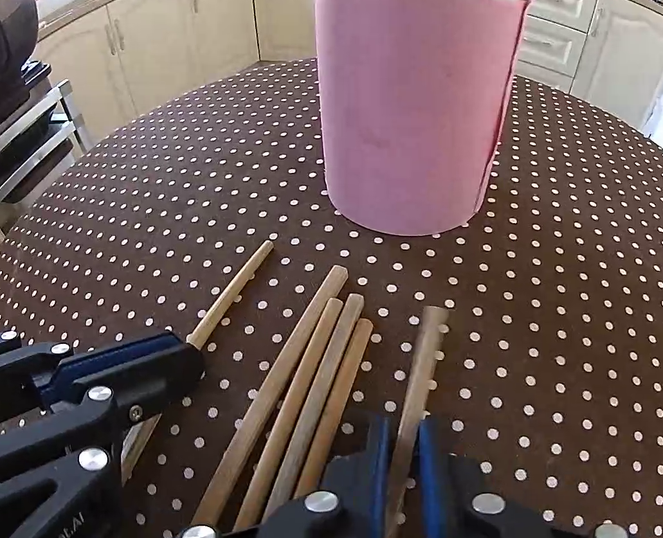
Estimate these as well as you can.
* **larger camera distance the spot at (386, 283) or the spot at (299, 438):** the spot at (386, 283)
* **depth order the spot at (80, 177) vs the spot at (608, 375) - farther:** the spot at (80, 177)
* **further back: the spot at (301, 244) or the spot at (218, 52):** the spot at (218, 52)
